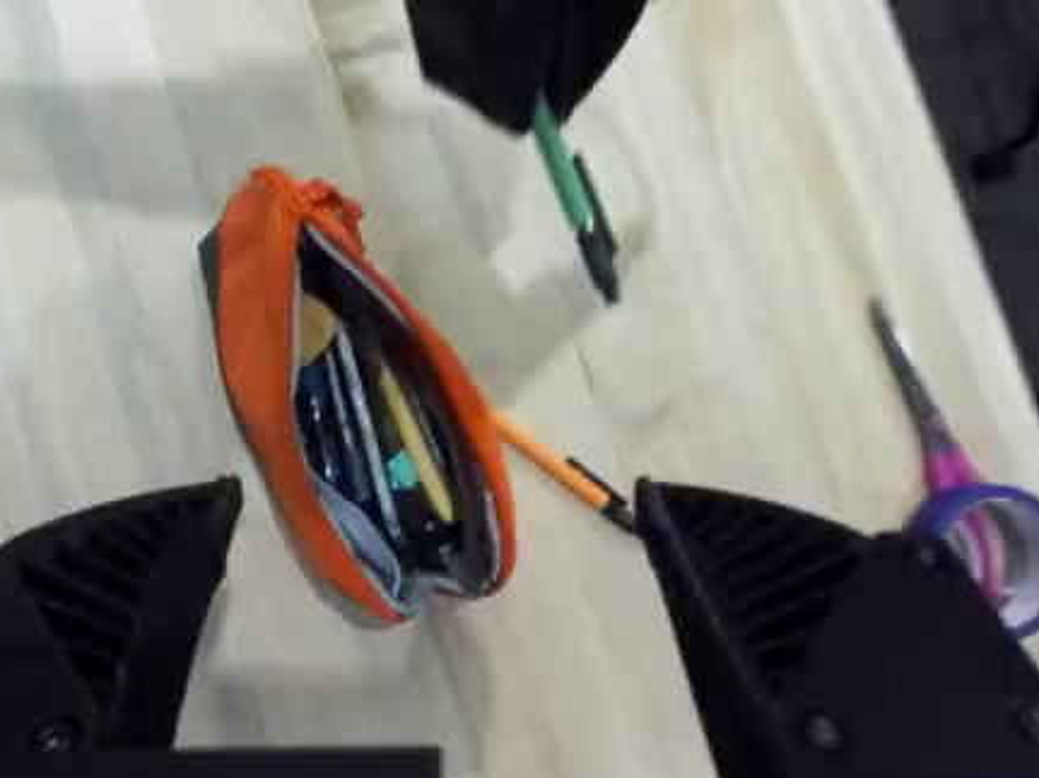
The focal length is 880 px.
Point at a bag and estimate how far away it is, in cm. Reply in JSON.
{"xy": [353, 393], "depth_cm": 43.5}
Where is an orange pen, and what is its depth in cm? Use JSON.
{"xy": [567, 470], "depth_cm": 49.0}
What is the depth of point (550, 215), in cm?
52.1
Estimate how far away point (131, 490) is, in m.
0.434
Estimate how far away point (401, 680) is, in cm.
45.5
